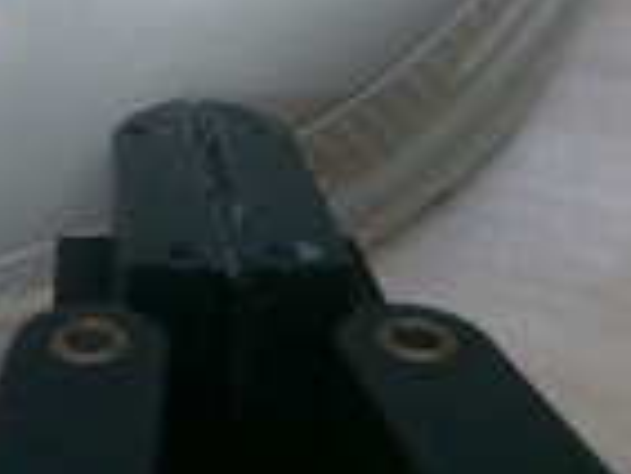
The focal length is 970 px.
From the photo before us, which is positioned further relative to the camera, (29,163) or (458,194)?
(458,194)

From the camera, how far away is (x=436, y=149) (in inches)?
5.50

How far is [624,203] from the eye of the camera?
15.7cm

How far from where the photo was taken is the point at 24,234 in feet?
0.327

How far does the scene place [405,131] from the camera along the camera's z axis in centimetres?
12.7

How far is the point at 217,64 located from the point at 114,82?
12mm

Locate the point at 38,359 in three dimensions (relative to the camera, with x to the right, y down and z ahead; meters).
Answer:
(-0.020, 0.009, 0.069)

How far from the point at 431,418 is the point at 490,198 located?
0.092 m

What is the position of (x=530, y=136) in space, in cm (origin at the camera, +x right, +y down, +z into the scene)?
(3.2, -1.6, 15.8)

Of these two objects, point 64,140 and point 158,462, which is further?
point 64,140

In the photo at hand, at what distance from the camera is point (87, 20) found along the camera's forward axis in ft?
0.312

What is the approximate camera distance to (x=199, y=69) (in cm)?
10.2

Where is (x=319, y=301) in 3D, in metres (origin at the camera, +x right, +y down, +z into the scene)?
(0.000, 0.005, 0.080)

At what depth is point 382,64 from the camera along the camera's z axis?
111 millimetres

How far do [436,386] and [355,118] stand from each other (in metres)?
0.051

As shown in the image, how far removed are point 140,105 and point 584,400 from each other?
84 millimetres

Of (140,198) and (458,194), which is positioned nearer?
(140,198)

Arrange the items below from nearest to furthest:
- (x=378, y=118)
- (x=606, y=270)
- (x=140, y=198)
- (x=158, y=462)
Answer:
(x=158, y=462) → (x=140, y=198) → (x=378, y=118) → (x=606, y=270)

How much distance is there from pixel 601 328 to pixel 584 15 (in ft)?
0.156

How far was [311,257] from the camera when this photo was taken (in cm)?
8.0

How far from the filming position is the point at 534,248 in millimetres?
156

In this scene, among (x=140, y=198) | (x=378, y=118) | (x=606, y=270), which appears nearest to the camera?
(x=140, y=198)

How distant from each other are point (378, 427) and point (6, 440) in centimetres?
2.5
